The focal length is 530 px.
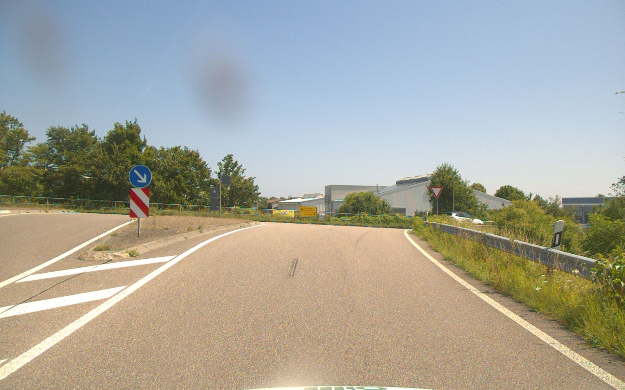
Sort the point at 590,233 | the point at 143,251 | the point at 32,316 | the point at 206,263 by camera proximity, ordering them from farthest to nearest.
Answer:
the point at 590,233
the point at 143,251
the point at 206,263
the point at 32,316

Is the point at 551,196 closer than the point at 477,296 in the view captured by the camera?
No

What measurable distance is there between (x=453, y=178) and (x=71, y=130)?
136 feet

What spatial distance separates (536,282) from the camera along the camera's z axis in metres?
8.10

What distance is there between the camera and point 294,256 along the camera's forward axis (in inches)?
486

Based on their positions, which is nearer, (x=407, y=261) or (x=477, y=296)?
(x=477, y=296)

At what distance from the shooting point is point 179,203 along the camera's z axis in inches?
2096

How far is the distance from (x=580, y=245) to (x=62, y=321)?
15.2 metres

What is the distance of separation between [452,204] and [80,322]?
179 feet

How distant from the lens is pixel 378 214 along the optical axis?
55534 mm

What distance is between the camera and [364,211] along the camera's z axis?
66.1m

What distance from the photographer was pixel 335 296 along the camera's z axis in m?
7.81

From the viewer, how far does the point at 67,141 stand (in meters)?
53.2

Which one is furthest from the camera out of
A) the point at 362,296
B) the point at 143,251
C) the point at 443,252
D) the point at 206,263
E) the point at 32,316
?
the point at 443,252

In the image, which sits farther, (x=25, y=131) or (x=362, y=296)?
(x=25, y=131)

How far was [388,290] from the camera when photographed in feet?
28.0

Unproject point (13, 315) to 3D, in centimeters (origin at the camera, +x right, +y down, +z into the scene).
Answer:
(-362, 140, 625)

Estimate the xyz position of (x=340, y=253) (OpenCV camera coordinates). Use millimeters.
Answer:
(589, 1492, 13269)

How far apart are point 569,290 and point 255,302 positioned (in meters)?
4.36

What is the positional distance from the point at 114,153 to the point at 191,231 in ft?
139

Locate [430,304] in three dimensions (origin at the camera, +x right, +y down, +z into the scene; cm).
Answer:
(161, 153, 747)

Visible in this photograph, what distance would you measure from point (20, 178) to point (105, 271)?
47713mm

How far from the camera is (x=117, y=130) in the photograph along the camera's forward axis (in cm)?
5280
